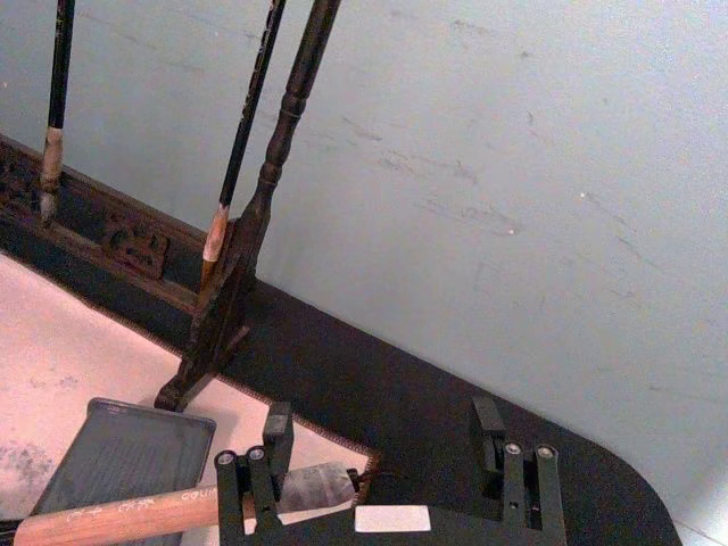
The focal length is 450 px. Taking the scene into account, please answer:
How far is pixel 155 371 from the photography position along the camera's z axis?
0.317 meters

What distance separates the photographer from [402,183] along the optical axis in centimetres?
40.9

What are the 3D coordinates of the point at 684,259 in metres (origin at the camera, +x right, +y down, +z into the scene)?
(0.270, -0.011, 0.371)

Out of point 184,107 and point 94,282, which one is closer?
point 94,282

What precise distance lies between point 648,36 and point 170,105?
419 millimetres

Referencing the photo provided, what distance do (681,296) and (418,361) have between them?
23.9 cm

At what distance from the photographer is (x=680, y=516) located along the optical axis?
1.480 feet

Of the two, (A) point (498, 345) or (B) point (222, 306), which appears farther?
(A) point (498, 345)

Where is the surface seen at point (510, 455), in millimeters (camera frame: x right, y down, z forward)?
(45, 55, 135)

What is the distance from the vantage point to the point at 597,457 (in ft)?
1.362

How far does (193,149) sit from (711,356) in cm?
52.3

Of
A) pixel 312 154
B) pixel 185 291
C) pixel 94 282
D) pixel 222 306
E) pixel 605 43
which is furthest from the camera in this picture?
pixel 312 154

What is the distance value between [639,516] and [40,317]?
0.494m

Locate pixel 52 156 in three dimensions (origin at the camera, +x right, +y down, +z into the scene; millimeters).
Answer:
(-196, -74, 282)

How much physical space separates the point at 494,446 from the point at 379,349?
306 millimetres

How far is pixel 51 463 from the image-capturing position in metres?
0.238

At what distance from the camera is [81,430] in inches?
8.28

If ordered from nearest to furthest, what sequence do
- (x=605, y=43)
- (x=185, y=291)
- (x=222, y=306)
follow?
(x=222, y=306)
(x=185, y=291)
(x=605, y=43)

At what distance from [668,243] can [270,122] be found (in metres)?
0.365

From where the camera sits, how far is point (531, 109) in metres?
0.362

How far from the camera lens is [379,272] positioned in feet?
1.458

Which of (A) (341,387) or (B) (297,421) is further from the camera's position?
(A) (341,387)

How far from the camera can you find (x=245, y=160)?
1.452 ft
